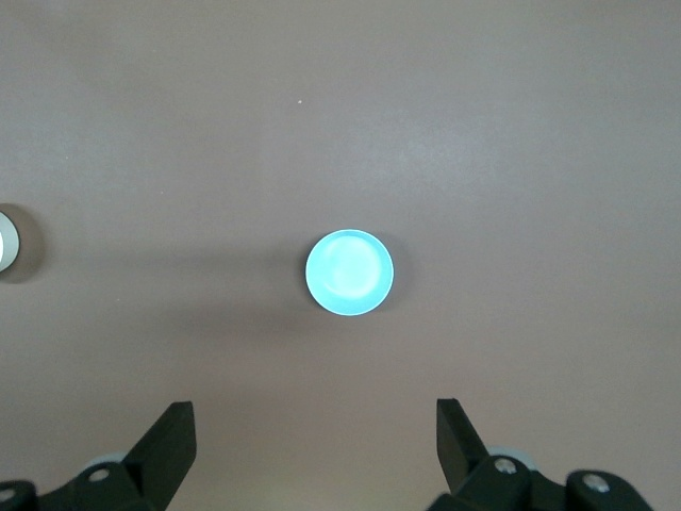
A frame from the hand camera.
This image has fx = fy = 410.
Give me the range from the camera to the spot at pixel (x=614, y=64). Give it in cm. Digits only. Answer: 56.6
The spot at pixel (x=317, y=396) — depth? Give it in cm. Digits only. Answer: 64.4
How far does the camera sit from the blue bowl at (x=349, y=274)? Give it in cm. Digits only. Answer: 60.2
Which is further off, the spot at pixel (x=603, y=161) or the spot at pixel (x=453, y=451)? Answer: spot at pixel (x=603, y=161)
Quick one: depth of the white bowl at (x=9, y=240)? Give it in cm. Digits only. Answer: 57.1
Along the viewing direction, how far away is the spot at pixel (x=660, y=37)? Give it in cm. Digits only. Answer: 56.0
